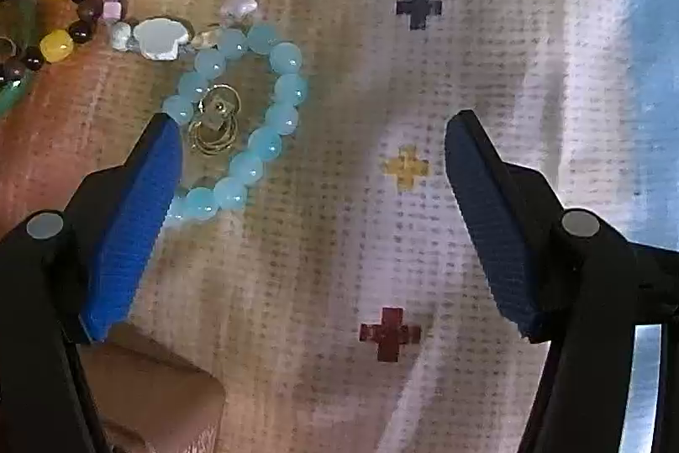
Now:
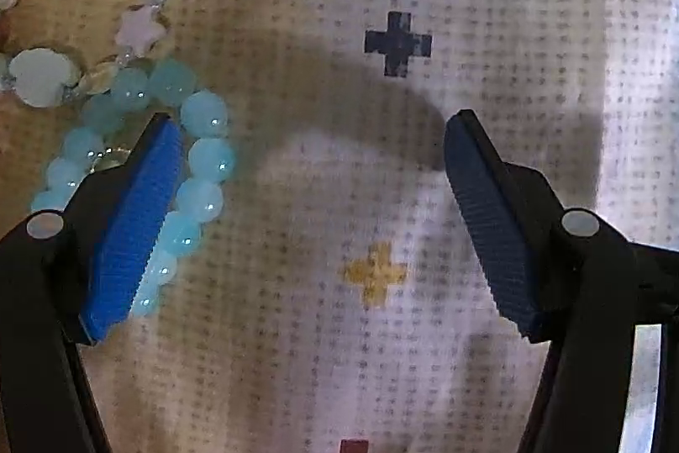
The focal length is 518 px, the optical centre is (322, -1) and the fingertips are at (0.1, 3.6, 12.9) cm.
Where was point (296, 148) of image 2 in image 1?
[349, 81]
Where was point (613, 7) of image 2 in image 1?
out of view
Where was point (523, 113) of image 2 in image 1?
[509, 51]
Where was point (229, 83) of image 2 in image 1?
[302, 38]
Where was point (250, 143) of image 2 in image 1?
[316, 79]
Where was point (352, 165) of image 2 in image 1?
[388, 90]
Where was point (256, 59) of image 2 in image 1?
[321, 22]
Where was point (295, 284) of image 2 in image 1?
[347, 177]
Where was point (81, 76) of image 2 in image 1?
[192, 37]
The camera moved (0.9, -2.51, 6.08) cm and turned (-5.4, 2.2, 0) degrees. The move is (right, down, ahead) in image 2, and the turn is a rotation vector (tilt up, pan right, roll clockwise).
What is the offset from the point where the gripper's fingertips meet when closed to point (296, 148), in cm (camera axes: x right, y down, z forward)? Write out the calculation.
Same point in image 1: (349, 81)
Lens distortion: small
Corrected for the turn = (349, 81) rotated by (5.4, -2.2, 0) degrees = (329, 31)
Shift in y = 31 - 148 = -117 px
Pixels from centre = 31 - (-1) = 32 px
Depth = (focal length × move down - pixels from centre × move ahead) / shift = (518 × (-2.51) - 32 × 6.08) / (-117) = (-1300.18 - 194.56) / (-117) = -1494.74 / (-117) = 12.8 cm
Right of the camera = (x - centre x) × depth / focal length = (296 - 322) × 12.8 / 518 = -0.6 cm
Down from the camera = (y - centre y) × depth / focal length = (148 - (-1)) × 12.8 / 518 = 3.7 cm
From the fingertips = (right, down, depth) - fingertips = (-0.6, 3.7, 12.8) - (0.1, 3.6, 12.9) = (-0.7, 0.1, -0.1) cm
Between the fingers? yes
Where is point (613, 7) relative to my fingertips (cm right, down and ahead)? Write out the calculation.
Same point in image 1: out of view, so can't triangulate
Estimated depth ≈ 12.1 cm
Right of the camera ≈ 7.7 cm
Down from the camera ≈ 0.2 cm
From the fingertips = (right, down, depth) - fingertips = (7.7, 0.2, 12.1) - (0.1, 3.6, 12.9) = (7.6, -3.4, -0.8) cm
Between the fingers? no
